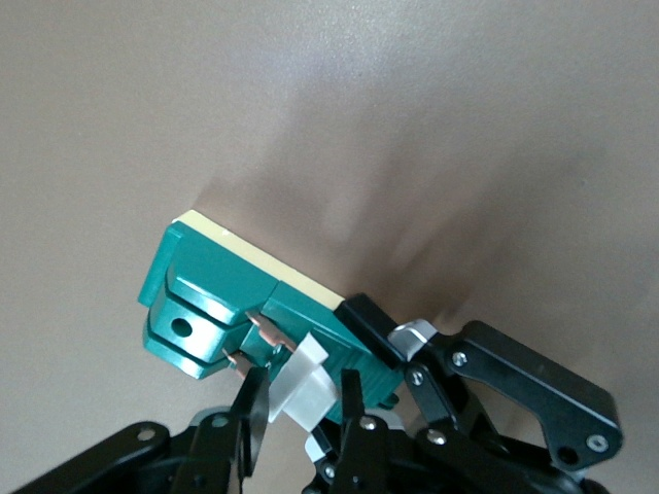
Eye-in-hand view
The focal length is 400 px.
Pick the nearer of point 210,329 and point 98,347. point 210,329
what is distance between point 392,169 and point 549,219 2.6 inches
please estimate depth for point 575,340 7.0 inches
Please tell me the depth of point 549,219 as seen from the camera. 6.4 inches
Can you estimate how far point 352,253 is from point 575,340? 4.2 inches
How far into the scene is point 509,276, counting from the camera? 6.8 inches
